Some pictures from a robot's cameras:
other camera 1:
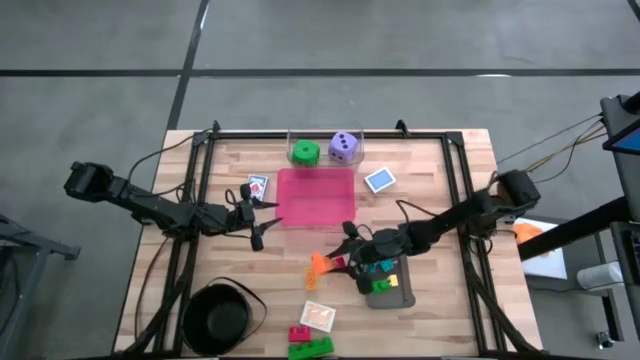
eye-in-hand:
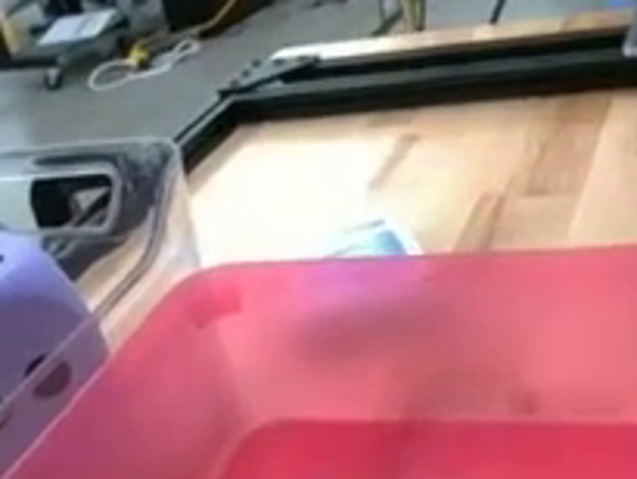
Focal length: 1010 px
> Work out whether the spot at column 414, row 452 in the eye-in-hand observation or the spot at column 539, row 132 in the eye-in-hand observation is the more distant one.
the spot at column 539, row 132 in the eye-in-hand observation
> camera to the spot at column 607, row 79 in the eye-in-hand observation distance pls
64.3 centimetres
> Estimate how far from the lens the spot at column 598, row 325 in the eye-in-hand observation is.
33.5 centimetres
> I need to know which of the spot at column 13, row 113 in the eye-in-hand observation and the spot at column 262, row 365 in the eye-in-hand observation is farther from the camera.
the spot at column 13, row 113 in the eye-in-hand observation
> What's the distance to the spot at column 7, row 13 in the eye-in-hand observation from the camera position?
520.6 centimetres
